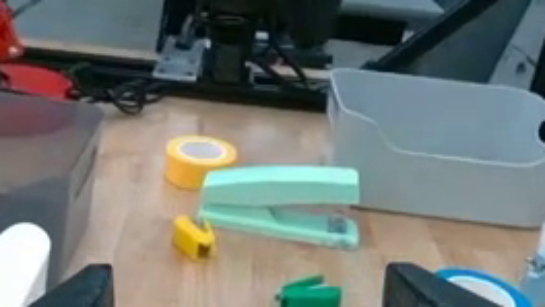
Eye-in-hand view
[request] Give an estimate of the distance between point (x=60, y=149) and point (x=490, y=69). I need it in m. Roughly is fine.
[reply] around 0.89 metres
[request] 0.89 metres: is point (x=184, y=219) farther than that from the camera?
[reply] no
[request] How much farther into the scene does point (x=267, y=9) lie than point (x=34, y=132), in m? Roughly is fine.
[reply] around 0.27 metres
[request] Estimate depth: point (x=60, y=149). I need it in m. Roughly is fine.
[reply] around 0.48 metres
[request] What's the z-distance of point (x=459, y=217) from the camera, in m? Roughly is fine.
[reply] around 0.56 metres
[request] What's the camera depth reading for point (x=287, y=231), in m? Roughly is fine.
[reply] around 0.50 metres
